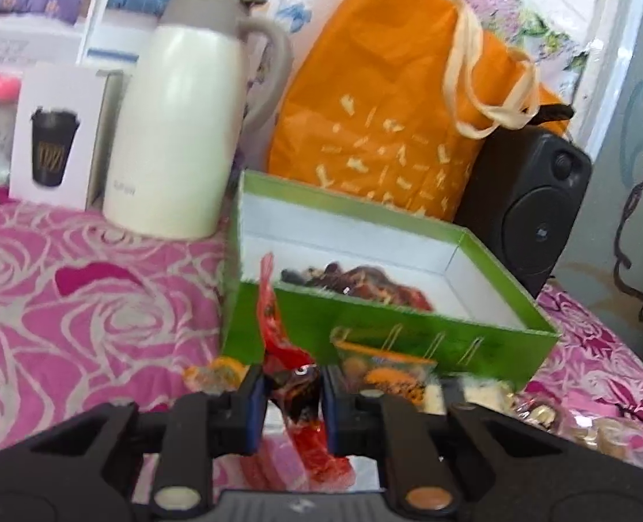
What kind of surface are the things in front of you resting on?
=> They are resting on a surface covered with a pink cloth that has a pale swirling rose pattern.
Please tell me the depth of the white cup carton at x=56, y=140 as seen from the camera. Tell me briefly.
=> The depth is 361 millimeters.
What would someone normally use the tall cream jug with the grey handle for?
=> It is normally used to keep drinks hot or cold and to pour them.
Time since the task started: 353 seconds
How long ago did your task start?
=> 353 seconds ago
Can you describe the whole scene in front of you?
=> My gripper is holding a shiny red wrapped packet in front of an open green box with a white inside and some wrapped items in it. More small packets lie around the box on a pink patterned cloth. Behind it are a cream jug, a carton with a cup pictured on it, an orange bag and a black speaker.
